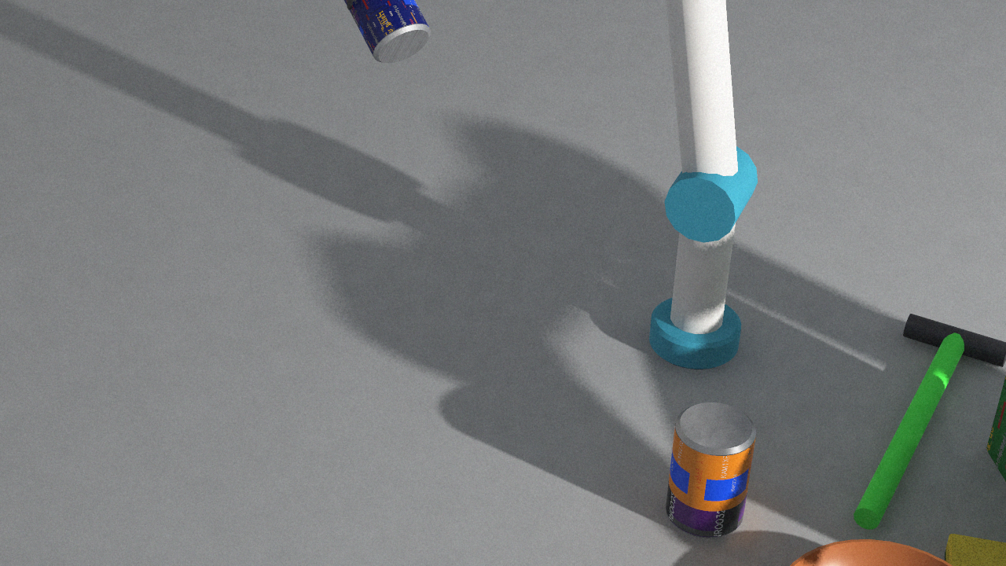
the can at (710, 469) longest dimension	0.4 ft
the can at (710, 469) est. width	0.2 ft
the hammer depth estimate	5.2 ft
